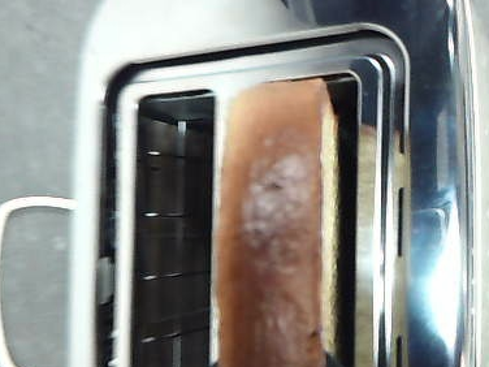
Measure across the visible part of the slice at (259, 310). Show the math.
Real size: about 1.5 cm
Endpoints: (218, 310), (320, 310)
Size in pixels = 320 - 218 = 102 px
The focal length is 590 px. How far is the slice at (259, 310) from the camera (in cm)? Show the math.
Distance from the camera = focal length * real size / size in pixels = 590 * 1.5 / 102 = 8.7 cm
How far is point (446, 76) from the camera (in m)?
0.172
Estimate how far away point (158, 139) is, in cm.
24.2
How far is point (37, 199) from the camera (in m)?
0.491
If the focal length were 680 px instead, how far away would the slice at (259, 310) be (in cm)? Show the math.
Distance from the camera = focal length * real size / size in pixels = 680 * 1.5 / 102 = 10.0 cm
